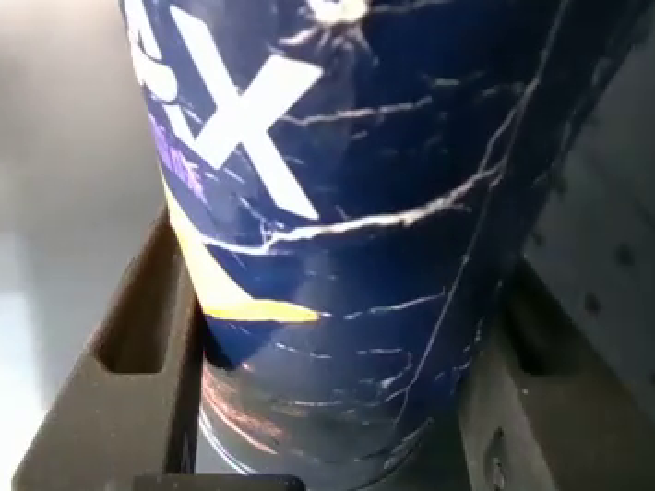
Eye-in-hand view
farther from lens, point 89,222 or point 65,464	point 89,222
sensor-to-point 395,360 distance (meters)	0.09
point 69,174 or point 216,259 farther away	point 69,174
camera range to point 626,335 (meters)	0.17
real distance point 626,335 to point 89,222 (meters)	0.18
